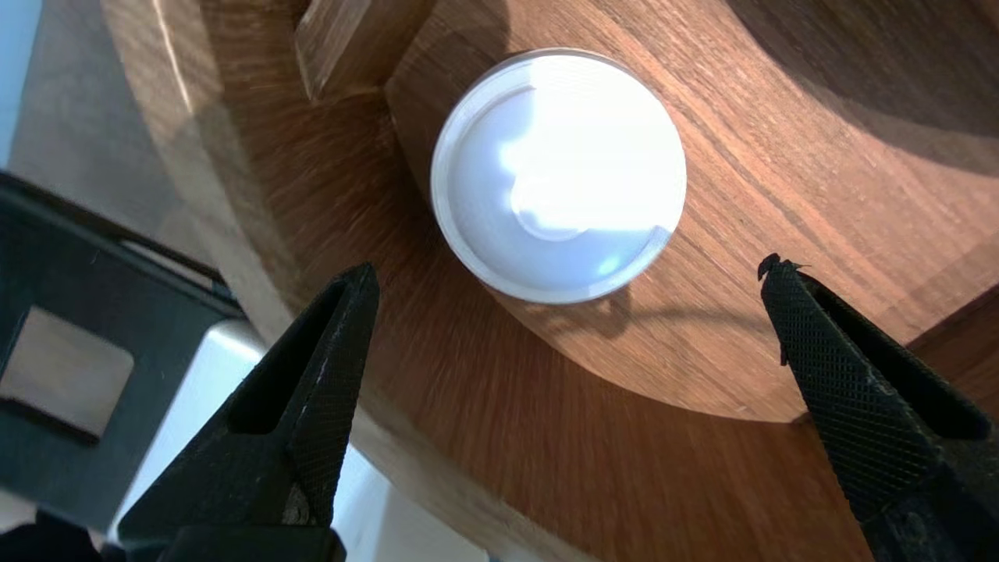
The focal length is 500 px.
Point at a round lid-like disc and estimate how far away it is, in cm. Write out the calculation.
Location: (558, 176)
Edge pixels: (463, 94), (651, 263)
Size in the image = sqrt((651 - 463)^2 + (263 - 94)^2) = 253 px
Actual size: about 7.7 cm
Distance = focal length * actual size / size in the image = 500 * 7.7 / 253 = 15.2 cm
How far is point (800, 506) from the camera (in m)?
0.204
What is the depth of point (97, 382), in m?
0.248
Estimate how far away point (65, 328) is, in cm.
24.3
